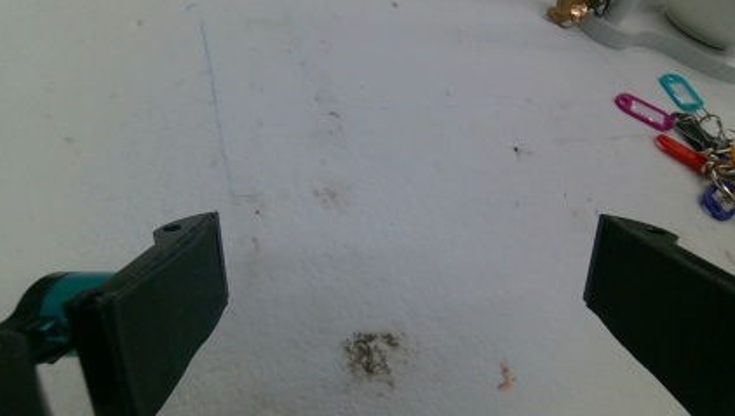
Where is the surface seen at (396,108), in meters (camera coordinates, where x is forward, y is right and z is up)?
(0.227, 0.017, 0.060)

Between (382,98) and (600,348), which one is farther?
(382,98)

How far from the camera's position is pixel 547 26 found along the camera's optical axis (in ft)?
1.141

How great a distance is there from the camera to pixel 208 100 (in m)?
0.194

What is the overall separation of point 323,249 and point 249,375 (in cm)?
5.6

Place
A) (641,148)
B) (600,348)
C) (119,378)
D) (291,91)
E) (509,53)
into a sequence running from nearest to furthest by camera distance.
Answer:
(119,378)
(600,348)
(291,91)
(641,148)
(509,53)

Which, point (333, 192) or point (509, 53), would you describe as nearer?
point (333, 192)

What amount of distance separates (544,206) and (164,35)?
0.771 ft

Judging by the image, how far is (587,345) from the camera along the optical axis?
6.70 inches

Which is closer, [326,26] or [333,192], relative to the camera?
[333,192]

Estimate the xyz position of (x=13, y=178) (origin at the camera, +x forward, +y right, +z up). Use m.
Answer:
(0.146, -0.138, 0.012)

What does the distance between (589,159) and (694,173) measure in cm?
9.4

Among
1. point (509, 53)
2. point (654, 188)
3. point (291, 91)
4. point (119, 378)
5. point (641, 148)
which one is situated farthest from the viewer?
point (509, 53)

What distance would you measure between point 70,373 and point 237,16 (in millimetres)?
215

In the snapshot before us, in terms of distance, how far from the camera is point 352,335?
14.6cm

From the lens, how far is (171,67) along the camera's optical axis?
0.199m

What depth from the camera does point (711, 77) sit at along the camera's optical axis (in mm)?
382

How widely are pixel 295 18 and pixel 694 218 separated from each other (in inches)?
11.55

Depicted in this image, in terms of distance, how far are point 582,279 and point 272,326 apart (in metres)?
0.154

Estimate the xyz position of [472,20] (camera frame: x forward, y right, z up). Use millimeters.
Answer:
(317, 89, 159)

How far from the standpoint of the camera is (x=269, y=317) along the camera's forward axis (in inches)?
5.59

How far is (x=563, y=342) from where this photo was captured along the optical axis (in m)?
0.168

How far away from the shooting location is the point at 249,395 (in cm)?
12.6
